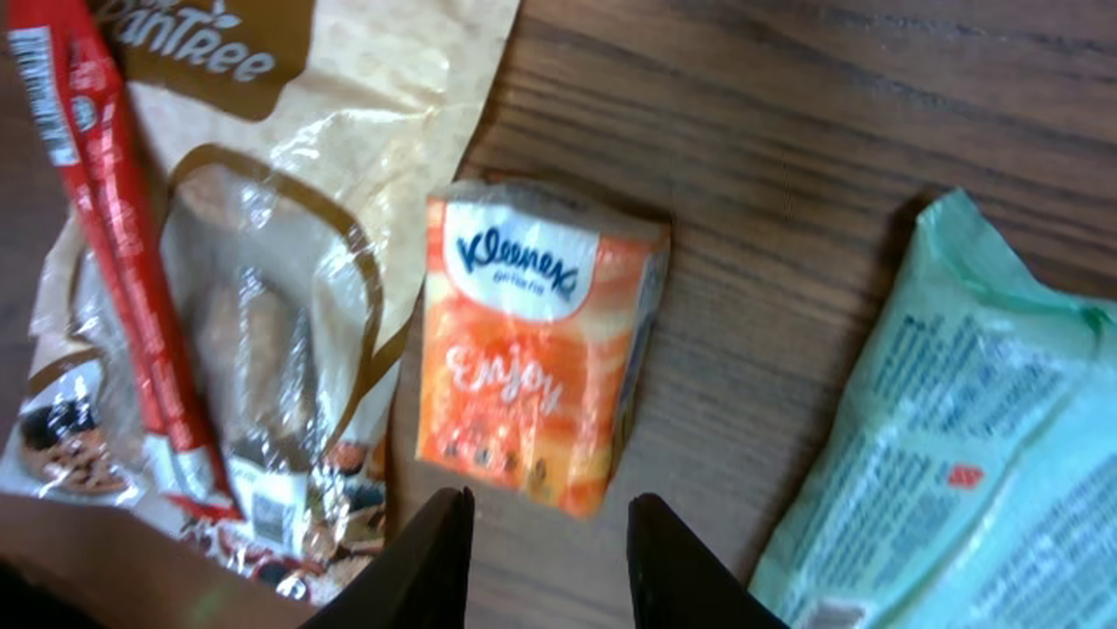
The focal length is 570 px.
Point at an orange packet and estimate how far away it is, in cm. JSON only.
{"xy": [545, 262], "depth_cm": 12.3}
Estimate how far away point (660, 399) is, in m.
0.152
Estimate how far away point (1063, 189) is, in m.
0.108
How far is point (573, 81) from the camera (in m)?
0.132
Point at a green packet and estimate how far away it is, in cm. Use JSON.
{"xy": [948, 530], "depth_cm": 11.5}
